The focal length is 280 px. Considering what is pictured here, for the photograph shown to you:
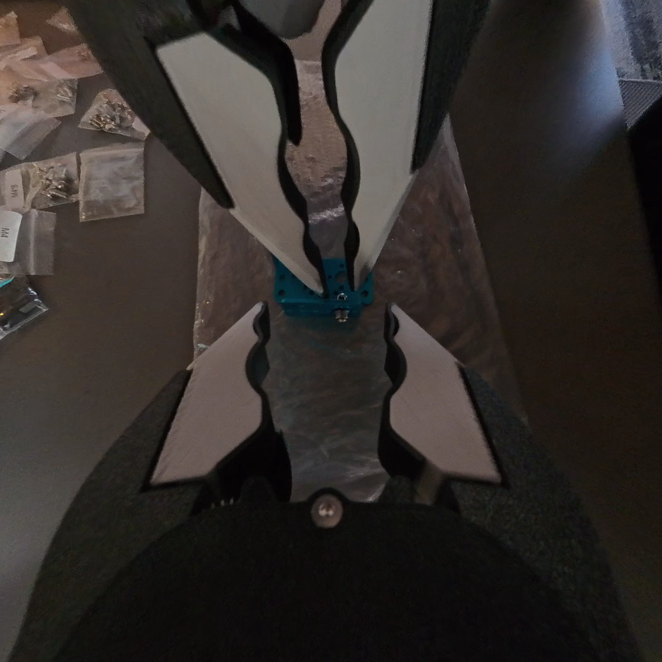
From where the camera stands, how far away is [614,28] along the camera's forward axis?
1318 mm

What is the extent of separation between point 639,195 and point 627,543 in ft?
0.69

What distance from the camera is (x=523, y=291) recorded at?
0.555 ft

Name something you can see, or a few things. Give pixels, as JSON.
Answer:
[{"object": "perforated blue metal bracket", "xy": [331, 278]}]

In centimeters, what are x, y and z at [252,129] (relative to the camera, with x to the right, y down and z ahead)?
(-2.2, -5.7, 7.8)

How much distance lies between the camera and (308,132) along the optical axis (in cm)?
19.7

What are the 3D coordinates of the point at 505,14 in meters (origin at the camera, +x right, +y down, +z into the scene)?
(0.146, -0.264, 0.232)

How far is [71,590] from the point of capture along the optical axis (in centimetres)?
4.5

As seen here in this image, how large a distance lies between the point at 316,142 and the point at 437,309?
5.64 inches

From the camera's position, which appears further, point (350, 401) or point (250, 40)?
point (350, 401)

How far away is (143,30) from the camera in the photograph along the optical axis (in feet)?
0.20

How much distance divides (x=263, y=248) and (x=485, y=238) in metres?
0.14

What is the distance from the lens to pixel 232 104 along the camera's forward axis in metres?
0.07

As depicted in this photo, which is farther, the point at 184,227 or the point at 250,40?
the point at 184,227

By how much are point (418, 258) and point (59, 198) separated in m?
0.23

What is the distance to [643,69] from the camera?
1245mm

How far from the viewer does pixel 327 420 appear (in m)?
0.15

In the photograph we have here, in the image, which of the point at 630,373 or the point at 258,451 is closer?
the point at 258,451
